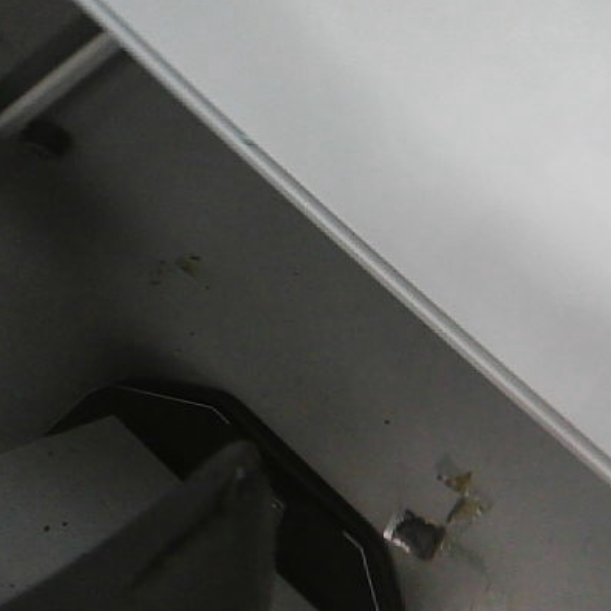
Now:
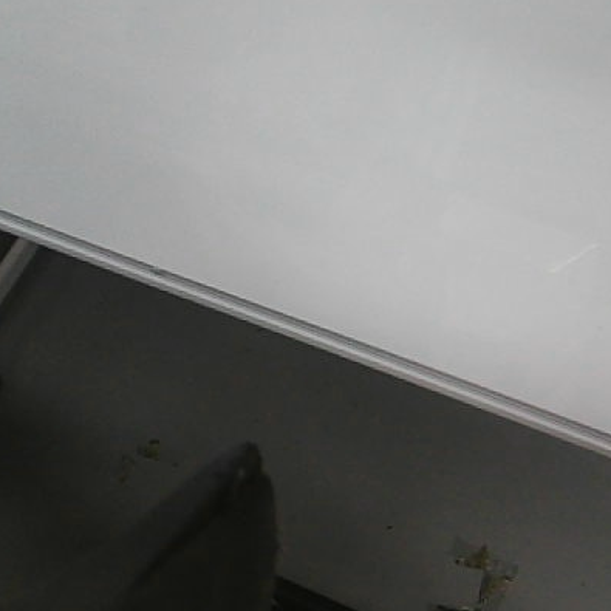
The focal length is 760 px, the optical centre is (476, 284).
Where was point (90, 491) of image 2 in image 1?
[121, 282]
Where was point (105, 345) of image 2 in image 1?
[175, 146]
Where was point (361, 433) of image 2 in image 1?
[390, 323]
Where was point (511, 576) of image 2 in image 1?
[485, 509]
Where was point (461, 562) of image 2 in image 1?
[443, 479]
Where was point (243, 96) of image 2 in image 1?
out of view
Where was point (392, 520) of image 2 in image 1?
[392, 415]
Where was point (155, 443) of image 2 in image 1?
[194, 259]
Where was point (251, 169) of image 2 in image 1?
[381, 79]
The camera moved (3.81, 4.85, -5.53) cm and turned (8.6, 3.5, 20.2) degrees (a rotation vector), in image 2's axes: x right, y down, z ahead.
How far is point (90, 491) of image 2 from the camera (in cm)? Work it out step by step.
In image 1: (121, 282)
Lens distortion: small
Corrected for the turn = (121, 282) rotated by (-8.6, -3.5, -20.2) degrees = (97, 535)
Disparity in y = 535 - 491 = 44 px
Pixels from centre = 535 - 284 = 251 px
Depth = (focal length × move down - pixels from centre × move ahead) / disparity = (760 × 4.85 - 251 × (-5.53)) / 44 = (3686 - (-1388.03)) / 44 = 5074.03 / 44 = 115.3 cm
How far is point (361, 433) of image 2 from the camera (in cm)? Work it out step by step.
In image 1: (390, 323)
Lens distortion: small
Corrected for the turn = (390, 323) rotated by (-8.6, -3.5, -20.2) degrees = (381, 474)
Disparity in y = 474 - 433 = 41 px
Pixels from centre = 474 - 284 = 190 px
Depth = (focal length × move down - pixels from centre × move ahead) / disparity = (760 × 4.85 - 190 × (-5.53)) / 41 = (3686 - (-1050.7)) / 41 = 4736.7 / 41 = 115.5 cm
